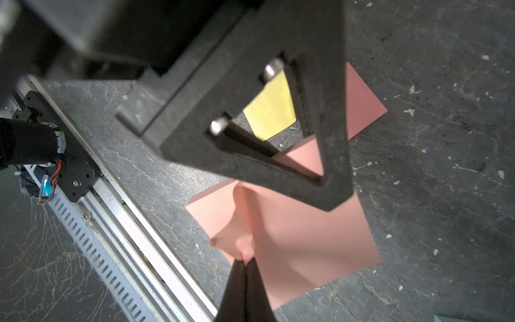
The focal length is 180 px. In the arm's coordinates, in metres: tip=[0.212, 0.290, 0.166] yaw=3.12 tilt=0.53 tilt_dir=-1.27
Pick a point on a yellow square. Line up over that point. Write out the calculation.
Yellow square: pixel (269, 112)
Going straight down, the gripper lands at: (269, 204)
Gap right in the picture ≈ -0.001 m
Gap up in the picture ≈ 0.119 m
Picture right, in the arm's axes = (cos(yaw), sin(yaw)) = (cos(3.12), sin(3.12)) = (-1.000, 0.022)
Picture up, in the arm's axes = (-sin(yaw), cos(yaw)) = (-0.022, -1.000)
Move = gap right × picture right + gap up × picture up = -0.001 × (-1.000, 0.022) + 0.119 × (-0.022, -1.000) = (-0.002, -0.119) m
Target = tip + move = (0.212, 0.290) + (-0.002, -0.119) = (0.210, 0.171) m
Distance to move = √((-0.002)² + (-0.119)²) = 0.119 m
Lined up before moving (within 0.02 m)? 0.119 ≥ 0.02, so no
